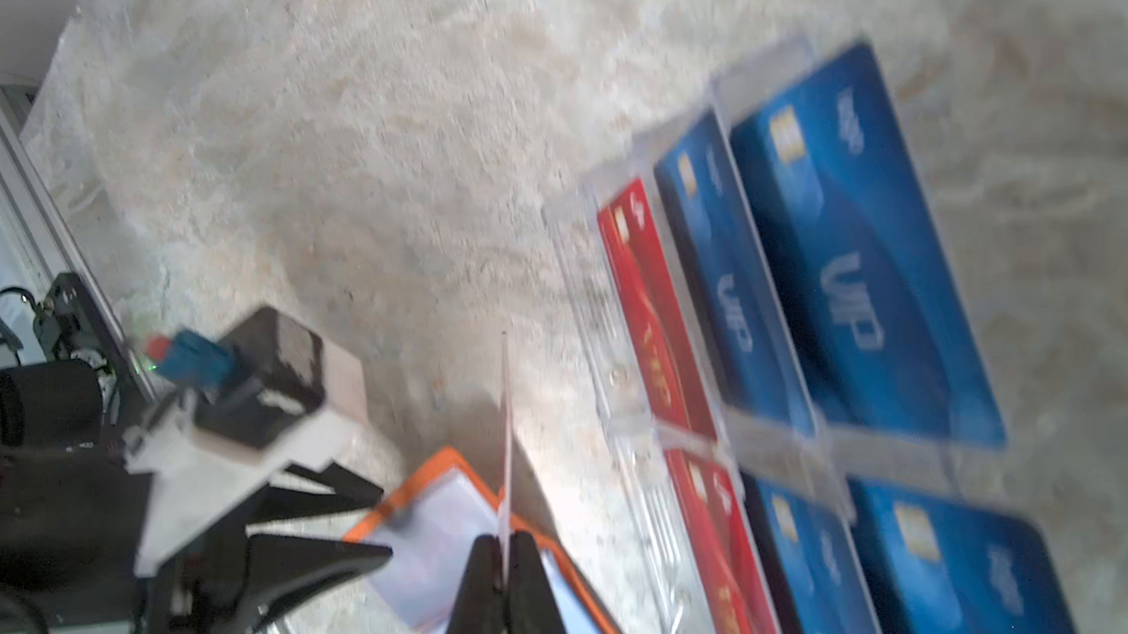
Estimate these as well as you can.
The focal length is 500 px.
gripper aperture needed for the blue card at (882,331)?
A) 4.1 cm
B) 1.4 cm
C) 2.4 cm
A
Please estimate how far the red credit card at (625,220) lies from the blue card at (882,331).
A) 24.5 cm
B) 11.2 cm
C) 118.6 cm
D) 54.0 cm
B
